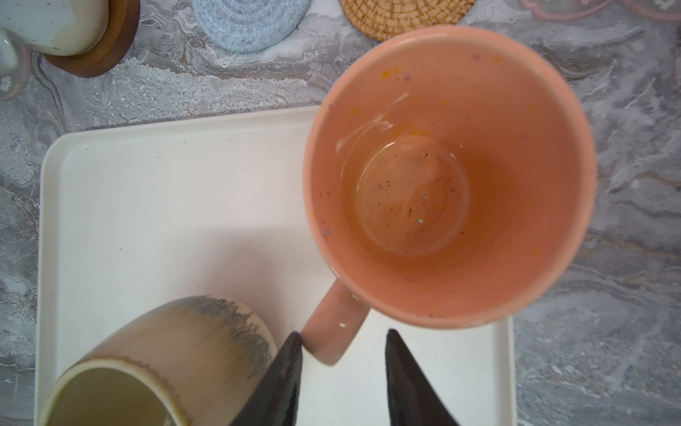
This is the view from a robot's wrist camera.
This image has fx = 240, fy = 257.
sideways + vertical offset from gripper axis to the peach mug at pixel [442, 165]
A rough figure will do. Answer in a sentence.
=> It's 7 cm right and 4 cm up in the gripper's frame.
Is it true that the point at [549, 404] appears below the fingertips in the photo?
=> Yes.
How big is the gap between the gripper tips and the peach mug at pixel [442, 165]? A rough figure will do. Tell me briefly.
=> My estimate: 12 cm.
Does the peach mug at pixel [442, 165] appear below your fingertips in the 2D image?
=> No.
